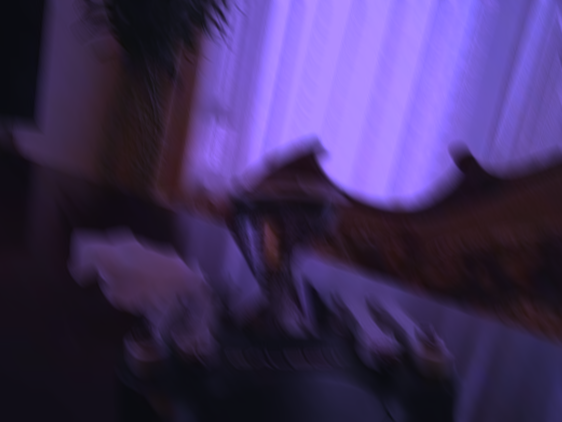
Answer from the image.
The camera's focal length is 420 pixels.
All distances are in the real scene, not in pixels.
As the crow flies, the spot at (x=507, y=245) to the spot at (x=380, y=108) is 1.1 m.
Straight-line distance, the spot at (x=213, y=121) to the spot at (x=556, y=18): 1.8 m.
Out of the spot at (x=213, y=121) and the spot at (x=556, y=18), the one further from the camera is the spot at (x=213, y=121).
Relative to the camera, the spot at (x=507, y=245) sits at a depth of 1.2 m.
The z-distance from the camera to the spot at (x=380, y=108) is 2.2 m.
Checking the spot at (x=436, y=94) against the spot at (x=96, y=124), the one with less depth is the spot at (x=436, y=94).
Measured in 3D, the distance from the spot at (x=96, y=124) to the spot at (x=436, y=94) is 2.1 m.
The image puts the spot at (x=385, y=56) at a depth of 2.1 m.
